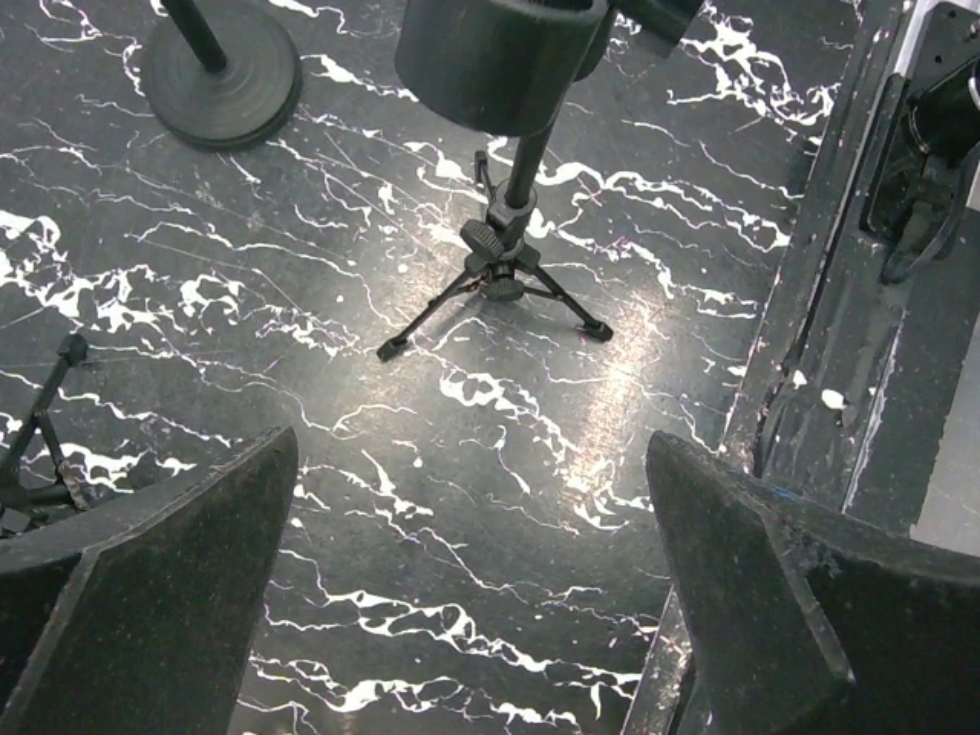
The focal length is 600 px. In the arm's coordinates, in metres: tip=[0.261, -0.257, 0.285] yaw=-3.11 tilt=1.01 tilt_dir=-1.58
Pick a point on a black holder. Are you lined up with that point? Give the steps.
Black holder: at (222, 98)
Going straight down, the gripper lands at: (449, 449)
Gap right in the image ≈ -0.162 m
Gap up in the image ≈ 0.239 m
Image right, in the arm's axes = (cos(yaw), sin(yaw)) = (cos(-3.11), sin(-3.11)) = (-1.000, -0.032)
Image up, in the arm's axes = (-sin(yaw), cos(yaw)) = (0.032, -1.000)
Move = gap right × image right + gap up × image up = -0.162 × (-1.000, -0.032) + 0.239 × (0.032, -1.000) = (0.170, -0.234) m
Target = tip + move = (0.261, -0.257) + (0.170, -0.234) = (0.431, -0.491) m
Distance to move = √(0.170² + (-0.234)²) = 0.289 m
Lined up (within 0.02 m)? 0.289 ≥ 0.02, so no
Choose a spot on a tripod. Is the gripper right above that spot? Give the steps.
Tripod: at (495, 245)
Going straight down, the gripper lands at: (449, 449)
Gap right in the image ≈ 0.017 m
Gap up in the image ≈ 0.094 m
Image right, in the arm's axes = (cos(yaw), sin(yaw)) = (cos(-3.11), sin(-3.11)) = (-1.000, -0.032)
Image up, in the arm's axes = (-sin(yaw), cos(yaw)) = (0.032, -1.000)
Move = gap right × image right + gap up × image up = 0.017 × (-1.000, -0.032) + 0.094 × (0.032, -1.000) = (-0.014, -0.095) m
Target = tip + move = (0.261, -0.257) + (-0.014, -0.095) = (0.247, -0.352) m
Distance to move = √((-0.014)² + (-0.095)²) = 0.096 m
Lined up (within 0.02 m)? 0.096 ≥ 0.02, so no
